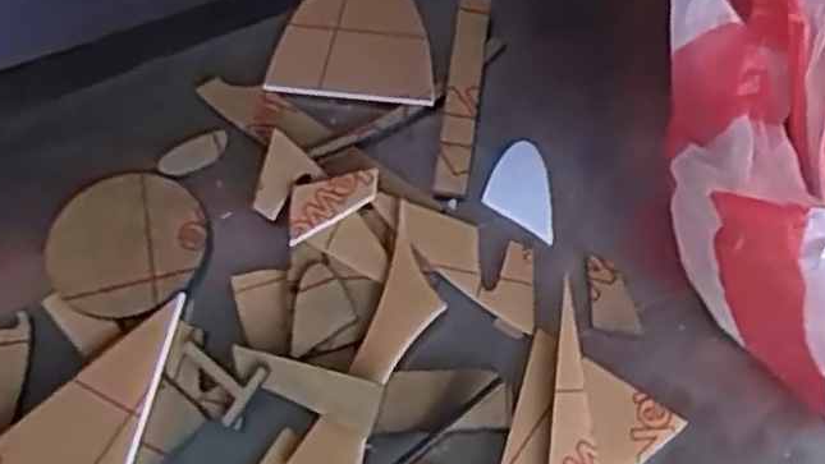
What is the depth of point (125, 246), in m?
0.407
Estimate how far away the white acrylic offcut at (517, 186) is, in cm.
41.7
